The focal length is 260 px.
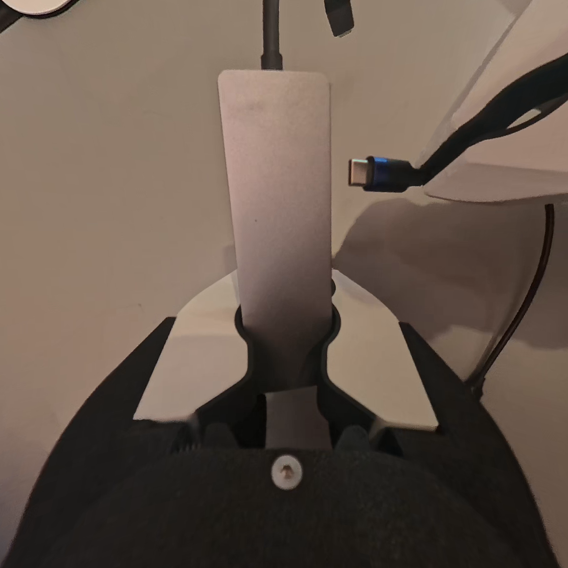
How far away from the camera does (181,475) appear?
0.156ft

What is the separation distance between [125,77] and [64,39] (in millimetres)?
52

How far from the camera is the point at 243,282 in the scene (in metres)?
0.085

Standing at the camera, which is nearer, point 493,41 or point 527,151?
point 527,151

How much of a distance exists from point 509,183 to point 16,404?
27.5 cm

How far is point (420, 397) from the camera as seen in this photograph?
0.066 metres

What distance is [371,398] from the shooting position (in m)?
0.066

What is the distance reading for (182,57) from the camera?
0.637ft

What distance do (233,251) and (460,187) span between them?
0.131 m

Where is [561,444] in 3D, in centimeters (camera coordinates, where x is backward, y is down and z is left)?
(-16.3, 10.5, -18.2)

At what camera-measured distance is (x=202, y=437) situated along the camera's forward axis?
6.4 cm

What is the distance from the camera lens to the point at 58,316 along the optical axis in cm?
17.5

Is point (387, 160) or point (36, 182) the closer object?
point (387, 160)

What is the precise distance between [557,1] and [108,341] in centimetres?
23.6

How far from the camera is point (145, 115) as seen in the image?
0.189 m

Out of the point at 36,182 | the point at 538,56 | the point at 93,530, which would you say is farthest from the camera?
the point at 36,182

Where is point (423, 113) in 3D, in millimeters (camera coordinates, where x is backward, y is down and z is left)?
(-189, -121, -100)

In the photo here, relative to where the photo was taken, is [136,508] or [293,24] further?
[293,24]

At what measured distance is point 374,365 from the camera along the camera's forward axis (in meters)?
0.075

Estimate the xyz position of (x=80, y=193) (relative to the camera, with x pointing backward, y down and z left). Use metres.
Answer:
(-0.184, -0.061, 0.138)

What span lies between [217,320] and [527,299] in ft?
0.665

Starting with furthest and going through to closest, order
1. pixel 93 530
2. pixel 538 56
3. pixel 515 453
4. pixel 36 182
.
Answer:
pixel 36 182
pixel 515 453
pixel 538 56
pixel 93 530

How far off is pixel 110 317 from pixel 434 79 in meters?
0.281
